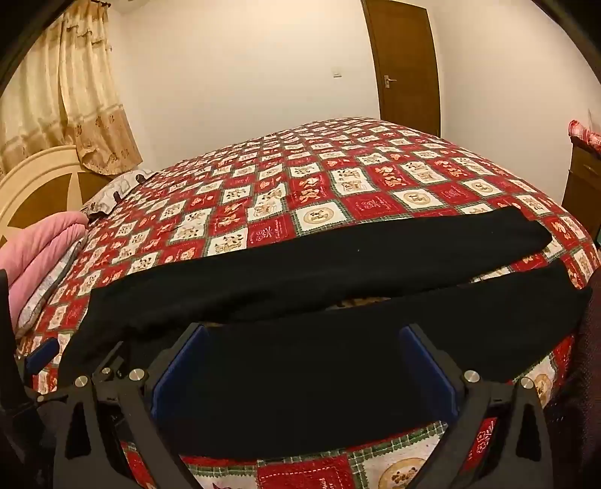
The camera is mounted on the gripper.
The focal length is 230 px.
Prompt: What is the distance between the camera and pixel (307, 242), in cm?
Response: It's roughly 32.9 cm from the lens.

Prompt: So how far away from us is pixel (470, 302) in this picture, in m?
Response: I'd estimate 0.201 m.

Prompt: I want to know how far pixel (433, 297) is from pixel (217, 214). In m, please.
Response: About 0.461 m, straight-line.

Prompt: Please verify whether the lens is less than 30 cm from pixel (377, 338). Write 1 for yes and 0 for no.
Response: 1

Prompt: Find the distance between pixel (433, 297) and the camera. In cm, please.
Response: It's 21.8 cm away.

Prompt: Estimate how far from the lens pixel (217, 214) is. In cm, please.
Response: Roughly 49.9 cm from the viewpoint.

